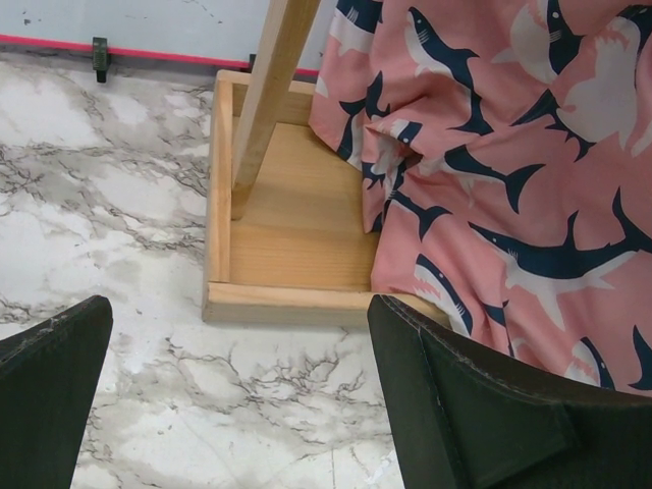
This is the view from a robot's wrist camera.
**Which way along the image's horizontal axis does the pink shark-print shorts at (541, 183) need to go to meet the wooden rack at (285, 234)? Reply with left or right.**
left

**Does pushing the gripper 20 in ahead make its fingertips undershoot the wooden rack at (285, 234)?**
no

